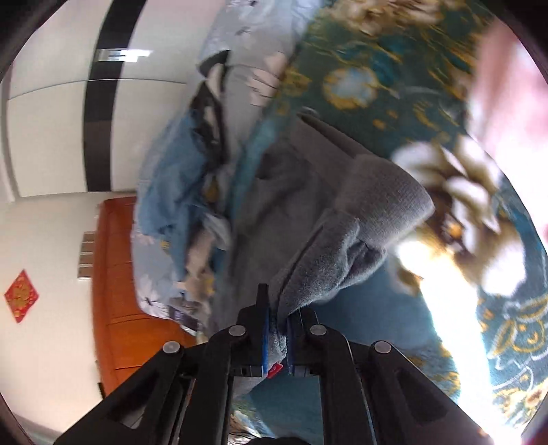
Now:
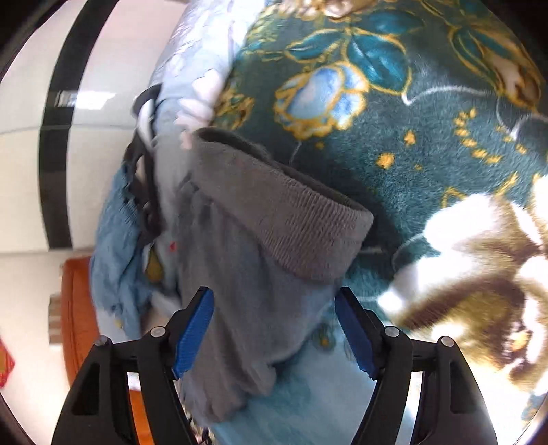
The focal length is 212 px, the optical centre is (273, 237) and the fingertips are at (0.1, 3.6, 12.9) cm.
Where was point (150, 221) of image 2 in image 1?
[218, 153]
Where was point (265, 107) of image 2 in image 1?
[318, 86]
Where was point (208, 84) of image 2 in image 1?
[276, 61]
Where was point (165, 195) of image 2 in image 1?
[233, 137]
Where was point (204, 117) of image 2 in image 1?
[272, 85]
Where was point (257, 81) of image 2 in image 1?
[312, 66]
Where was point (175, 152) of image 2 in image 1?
[246, 106]
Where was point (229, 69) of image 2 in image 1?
[292, 53]
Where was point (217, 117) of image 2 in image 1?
[281, 86]
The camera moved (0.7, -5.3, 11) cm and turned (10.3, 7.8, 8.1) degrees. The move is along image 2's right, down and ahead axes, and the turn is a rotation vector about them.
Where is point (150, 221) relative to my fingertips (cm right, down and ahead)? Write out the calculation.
Match in image 1: (218, 153)
Lens distortion: too large to triangulate
Estimated depth ≈ 29.8 cm
Right of the camera ≈ -19.7 cm
Down from the camera ≈ -2.7 cm
Offset = (right, down, depth) − fingertips = (-19.7, -2.7, 29.8) − (0.1, 3.6, 12.9) = (-19.8, -6.3, 16.9) cm
Between the fingers? no
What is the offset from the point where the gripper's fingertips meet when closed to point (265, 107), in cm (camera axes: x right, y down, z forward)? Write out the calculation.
Match in image 1: (318, 86)
Lens distortion: too large to triangulate
Estimated depth ≈ 17.0 cm
Right of the camera ≈ -0.8 cm
Down from the camera ≈ -12.1 cm
Offset = (right, down, depth) − fingertips = (-0.8, -12.1, 17.0) − (0.1, 3.6, 12.9) = (-0.9, -15.7, 4.1) cm
Between the fingers? no
